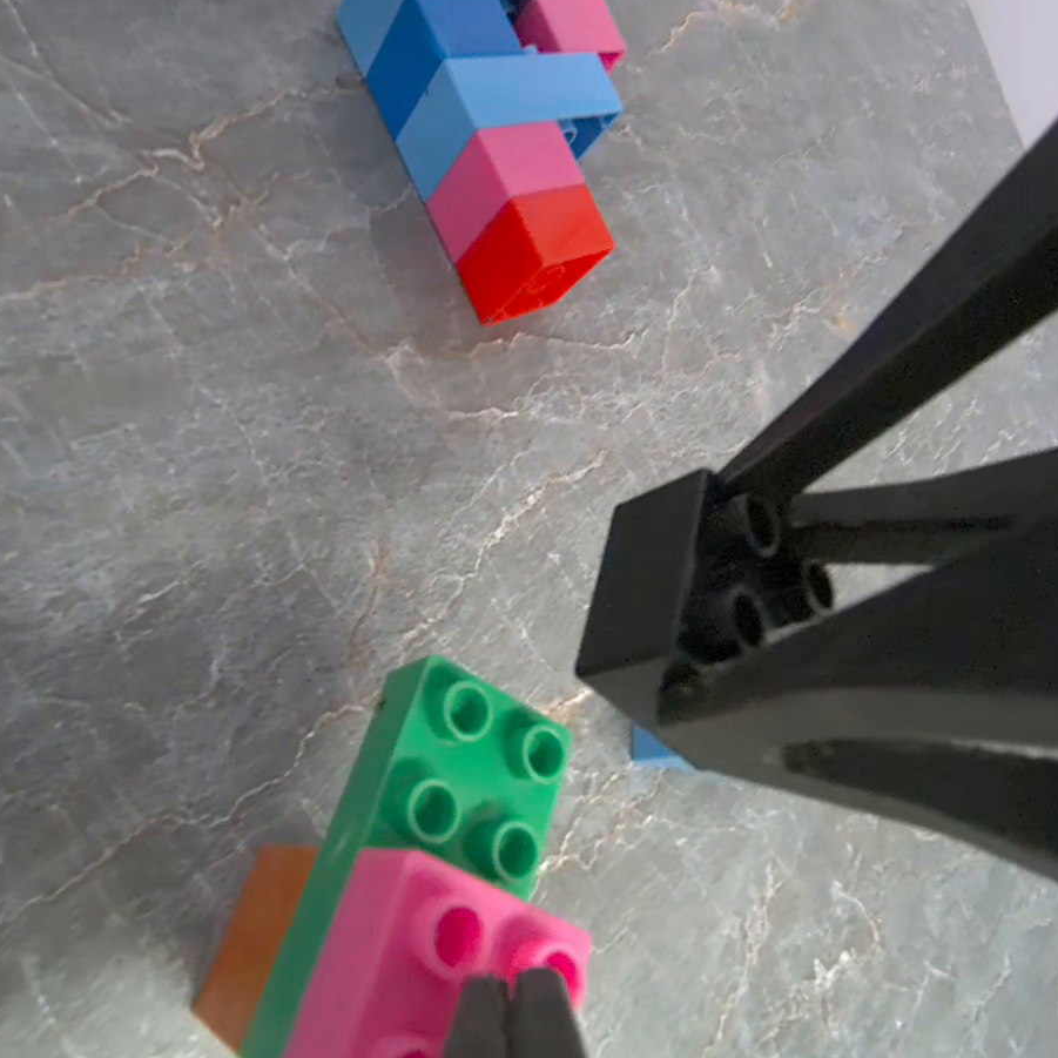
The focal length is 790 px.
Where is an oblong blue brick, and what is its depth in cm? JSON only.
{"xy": [493, 92], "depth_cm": 21.6}
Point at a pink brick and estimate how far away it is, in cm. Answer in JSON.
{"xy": [430, 928], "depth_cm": 10.0}
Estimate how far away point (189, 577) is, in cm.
17.4
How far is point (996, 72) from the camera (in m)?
0.564
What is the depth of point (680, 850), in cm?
22.9
